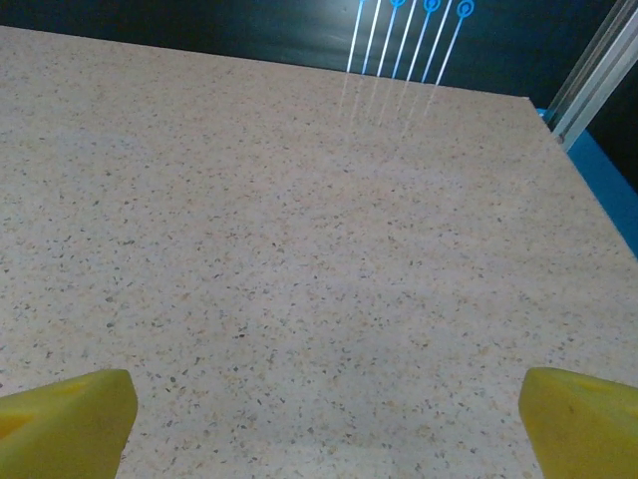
### So how far is the surface at <96, 396> from the surface at <552, 424>? Answer in centimetres. Digits only.
9.5

### Distance, the surface at <521, 336> to the surface at <374, 182>? Answer in centimetres. Digits only.
16.5

### Looking at this photo, what's the depth of the surface at <509, 140>? Answer in centimetres. Digits only.
41.5

### checking depth order, the surface at <521, 336> or the surface at <374, 182> nearer the camera?
surface at <521, 336>

### Determine the distance from the surface at <394, 31> to the surface at <509, 140>. Answer in centimetres. Digits only.
17.4

### How far into the scene is the surface at <96, 396>, counting from the camera? Answer in centimetres. Digits only.
7.9

